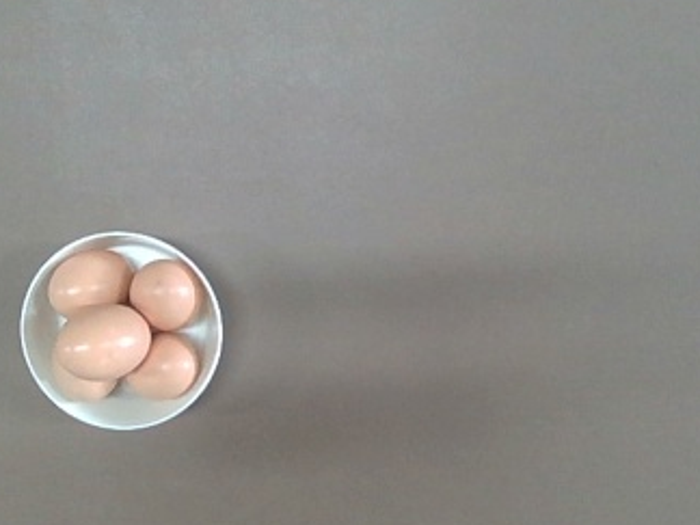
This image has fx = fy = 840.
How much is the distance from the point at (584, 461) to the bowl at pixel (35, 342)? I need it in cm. Roughly 36 centimetres
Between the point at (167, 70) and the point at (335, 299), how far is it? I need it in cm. Roughly 18 centimetres
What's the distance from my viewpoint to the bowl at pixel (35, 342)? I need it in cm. Roughly 49 centimetres
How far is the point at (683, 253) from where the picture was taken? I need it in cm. Roughly 55 centimetres
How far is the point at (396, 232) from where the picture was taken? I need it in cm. Roughly 53 centimetres
